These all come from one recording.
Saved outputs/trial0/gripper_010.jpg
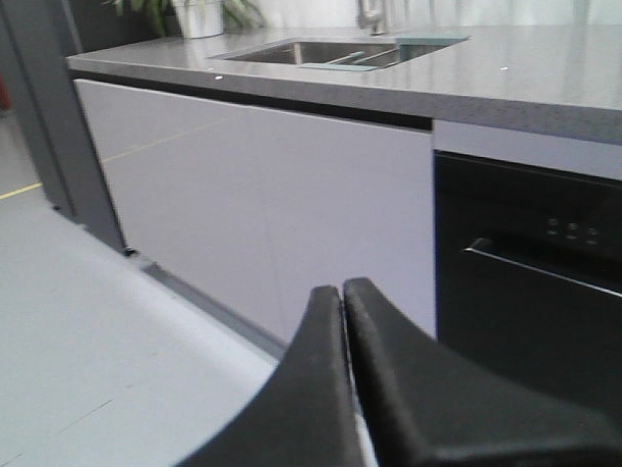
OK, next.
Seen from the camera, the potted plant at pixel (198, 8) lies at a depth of 1.66 m.
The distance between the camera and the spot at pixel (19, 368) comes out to 1.50 m.
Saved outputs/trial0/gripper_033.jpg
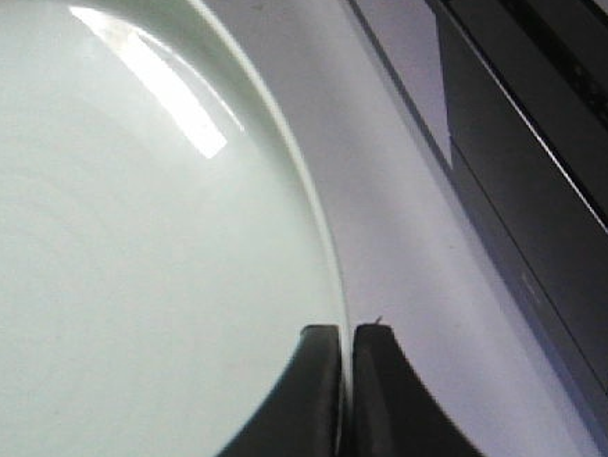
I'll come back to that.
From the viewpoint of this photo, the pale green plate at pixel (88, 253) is 0.17 m away.
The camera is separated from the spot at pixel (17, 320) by 0.17 m.
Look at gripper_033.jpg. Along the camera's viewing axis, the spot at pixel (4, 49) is 0.17 m out.
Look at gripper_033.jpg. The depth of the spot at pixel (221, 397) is 0.16 m.
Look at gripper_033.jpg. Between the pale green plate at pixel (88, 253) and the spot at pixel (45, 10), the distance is 0.06 m.
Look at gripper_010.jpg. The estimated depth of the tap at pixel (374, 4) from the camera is 1.45 m.
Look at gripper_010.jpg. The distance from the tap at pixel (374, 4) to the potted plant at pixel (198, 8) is 0.61 m.
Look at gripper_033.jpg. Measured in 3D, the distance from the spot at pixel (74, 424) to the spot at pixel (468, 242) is 1.15 m.
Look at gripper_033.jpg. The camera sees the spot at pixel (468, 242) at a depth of 1.26 m.
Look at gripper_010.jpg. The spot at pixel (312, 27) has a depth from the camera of 1.63 m.
